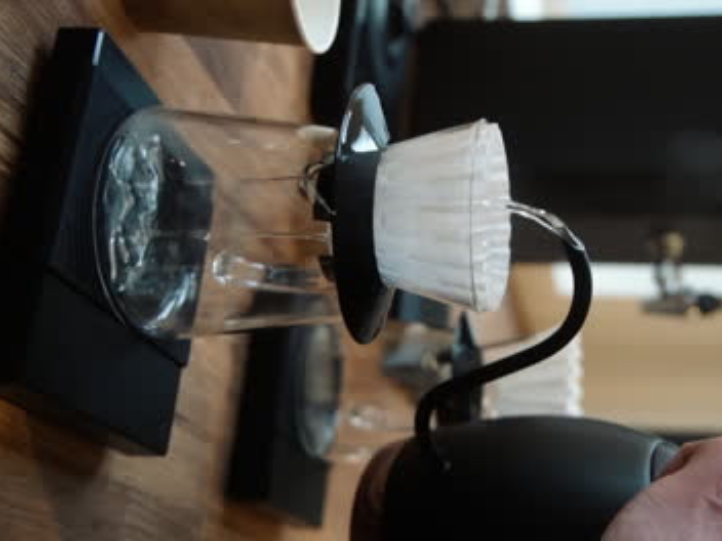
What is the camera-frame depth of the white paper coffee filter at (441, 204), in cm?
47.3
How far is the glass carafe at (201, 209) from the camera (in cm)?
57.5
